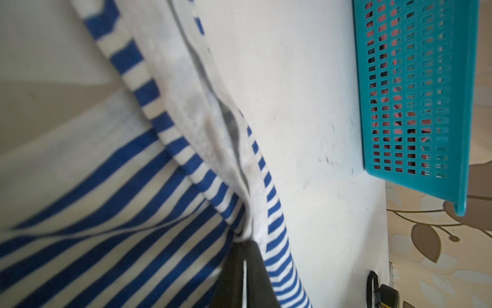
**Question:** Which way — right or left — should the gripper move to back off from the striped cloth seen at (129, 240)?
**Answer:** right

**Question:** Tell me if the striped cloth seen at (129, 240) is up or down from the teal basket seen at (416, 37) in this photo.
**Answer:** down

**Question:** If the gripper heads right from where it is now, is it moving toward the teal basket seen at (416, 37)?
**Answer:** yes

**Question:** does moving the striped cloth seen at (129, 240) to the teal basket seen at (416, 37) mean bringing it closer to the camera or farther from the camera?
**Answer:** farther

